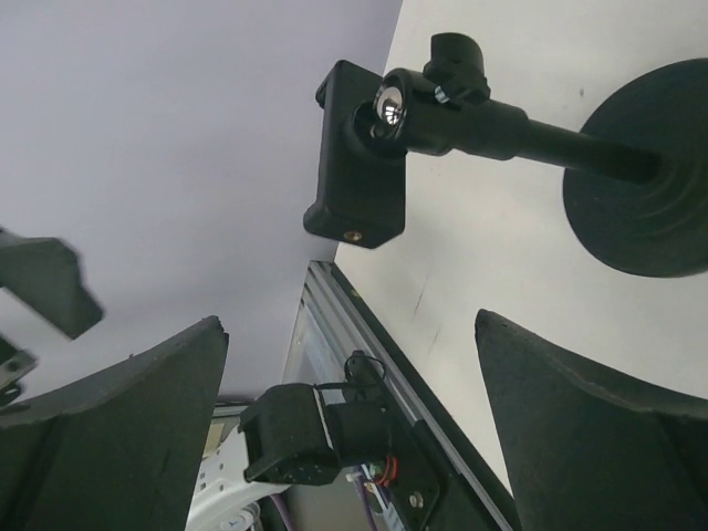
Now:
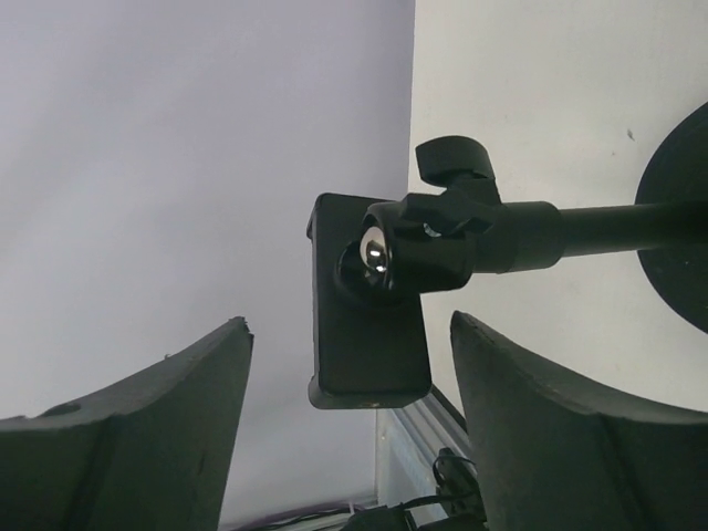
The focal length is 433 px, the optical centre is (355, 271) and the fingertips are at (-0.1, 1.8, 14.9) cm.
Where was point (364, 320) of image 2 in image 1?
[362, 167]
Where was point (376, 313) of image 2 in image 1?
[371, 164]
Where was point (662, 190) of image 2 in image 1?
[599, 132]
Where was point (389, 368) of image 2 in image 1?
[375, 207]
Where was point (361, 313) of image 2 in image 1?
[360, 160]
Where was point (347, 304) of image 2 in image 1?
[352, 151]
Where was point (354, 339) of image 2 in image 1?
[353, 179]
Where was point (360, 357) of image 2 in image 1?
[355, 193]
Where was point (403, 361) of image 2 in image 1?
[385, 204]
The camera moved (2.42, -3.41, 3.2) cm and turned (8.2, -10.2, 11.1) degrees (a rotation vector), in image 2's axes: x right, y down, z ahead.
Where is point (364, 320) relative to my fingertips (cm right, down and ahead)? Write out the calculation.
Same point in image 1: (362, 167)
Lens distortion: small
Corrected for the turn = (362, 167) rotated by (-8.2, 10.2, -11.1) degrees = (424, 223)
Parallax in y = 223 - 320 = -97 px
Pixels from centre = 223 - 271 = -48 px
Depth = (focal length * move down - pixels from centre * move ahead) / parallax = (433 * (-3.41) - (-48) * 3.2) / (-97) = (-1476.53 - (-153.6)) / (-97) = -1322.93 / (-97) = 13.6 cm
Right of the camera = (x - centre x) * depth / focal length = (364 - 355) * 13.6 / 433 = 0.3 cm
Down from the camera = (y - centre y) * depth / focal length = (320 - 271) * 13.6 / 433 = 1.5 cm
Offset = (right, down, depth) - fingertips = (0.3, 1.5, 13.6) - (-0.1, 1.8, 14.9) = (0.4, -0.3, -1.3) cm
Between the fingers? maybe
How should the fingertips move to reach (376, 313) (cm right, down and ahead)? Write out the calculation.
Same point in image 1: (371, 164)
Lens distortion: small
Corrected for the turn = (371, 164) rotated by (-8.2, 10.2, -11.1) degrees = (433, 218)
Parallax in y = 218 - 313 = -95 px
Pixels from centre = 218 - 271 = -53 px
Depth = (focal length * move down - pixels from centre * move ahead) / parallax = (433 * (-3.41) - (-53) * 3.2) / (-95) = (-1476.53 - (-169.6)) / (-95) = -1306.93 / (-95) = 13.8 cm
Right of the camera = (x - centre x) * depth / focal length = (376 - 355) * 13.8 / 433 = 0.7 cm
Down from the camera = (y - centre y) * depth / focal length = (313 - 271) * 13.8 / 433 = 1.3 cm
Offset = (right, down, depth) - fingertips = (0.7, 1.3, 13.8) - (-0.1, 1.8, 14.9) = (0.8, -0.5, -1.1) cm
Between the fingers? maybe
